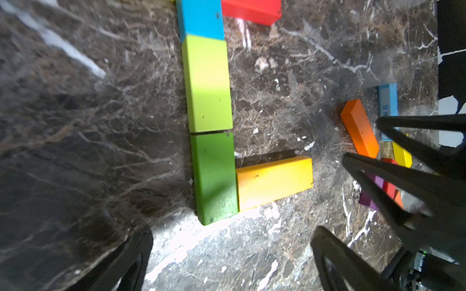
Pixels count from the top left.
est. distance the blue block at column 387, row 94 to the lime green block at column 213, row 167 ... 12.3 inches
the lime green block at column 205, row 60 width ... 1.3 inches
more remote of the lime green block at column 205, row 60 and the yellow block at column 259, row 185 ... the yellow block
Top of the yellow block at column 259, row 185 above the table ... 0.6 inches
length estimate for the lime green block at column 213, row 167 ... 2.3 inches
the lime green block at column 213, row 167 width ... 1.2 inches
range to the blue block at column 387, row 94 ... 10.2 inches
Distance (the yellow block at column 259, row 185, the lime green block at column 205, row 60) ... 3.9 inches
